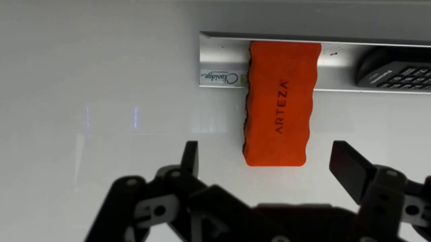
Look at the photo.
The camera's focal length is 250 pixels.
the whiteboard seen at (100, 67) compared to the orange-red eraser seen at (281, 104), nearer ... orange-red eraser
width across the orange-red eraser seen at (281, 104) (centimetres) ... 5.6
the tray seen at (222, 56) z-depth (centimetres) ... 23.6
